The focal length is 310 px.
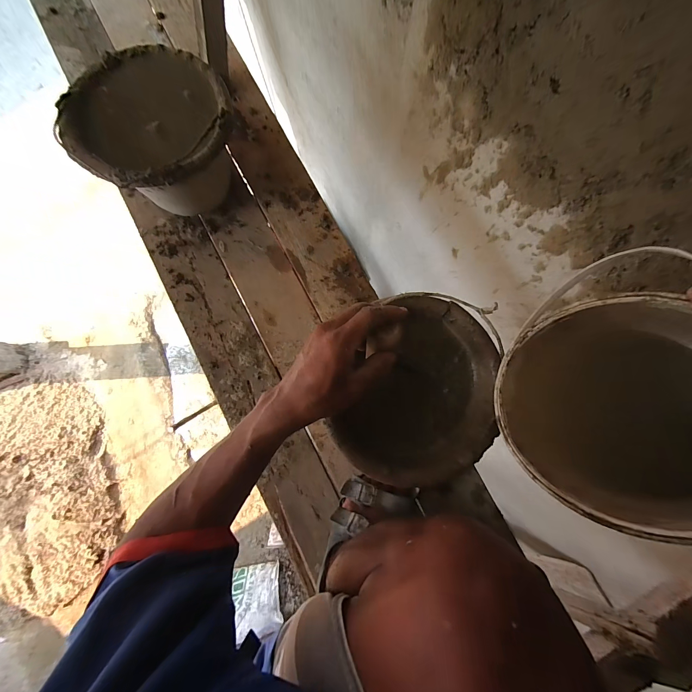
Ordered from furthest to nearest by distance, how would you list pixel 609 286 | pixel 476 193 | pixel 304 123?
pixel 304 123 > pixel 476 193 > pixel 609 286

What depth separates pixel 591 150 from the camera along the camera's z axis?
43.1cm

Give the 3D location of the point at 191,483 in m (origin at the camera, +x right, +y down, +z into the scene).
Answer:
(-0.144, 0.128, 0.285)

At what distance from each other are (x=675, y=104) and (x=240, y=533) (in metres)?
2.90

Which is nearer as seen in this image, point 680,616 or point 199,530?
point 199,530

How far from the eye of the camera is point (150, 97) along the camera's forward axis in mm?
478

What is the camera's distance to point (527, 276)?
675 mm

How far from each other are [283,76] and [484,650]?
189.9 centimetres

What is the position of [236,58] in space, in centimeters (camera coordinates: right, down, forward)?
(-23.0, -60.3, 64.3)

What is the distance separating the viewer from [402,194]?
1.01m

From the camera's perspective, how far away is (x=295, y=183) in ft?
2.02

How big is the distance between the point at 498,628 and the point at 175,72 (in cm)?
74.0

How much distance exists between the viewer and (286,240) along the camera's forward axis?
1.975 feet

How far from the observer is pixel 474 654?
139 mm

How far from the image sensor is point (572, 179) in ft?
1.57

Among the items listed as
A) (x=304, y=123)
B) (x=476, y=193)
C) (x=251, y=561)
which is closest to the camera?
(x=476, y=193)

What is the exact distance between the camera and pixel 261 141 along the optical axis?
0.63 m

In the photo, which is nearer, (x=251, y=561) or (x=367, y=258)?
(x=367, y=258)

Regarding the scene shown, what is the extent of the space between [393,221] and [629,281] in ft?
2.79

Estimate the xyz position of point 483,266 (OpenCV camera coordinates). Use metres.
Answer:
(0.363, -0.210, 0.805)

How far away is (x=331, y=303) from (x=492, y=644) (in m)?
0.51

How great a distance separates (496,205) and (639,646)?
85.8 centimetres

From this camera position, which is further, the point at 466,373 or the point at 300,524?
the point at 300,524
